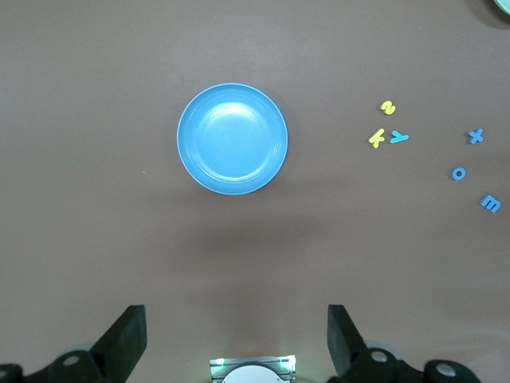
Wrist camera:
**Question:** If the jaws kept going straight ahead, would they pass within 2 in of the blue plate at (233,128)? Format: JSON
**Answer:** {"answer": false}

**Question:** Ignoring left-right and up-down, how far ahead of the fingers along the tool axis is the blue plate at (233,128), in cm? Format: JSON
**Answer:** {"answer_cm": 41.5}

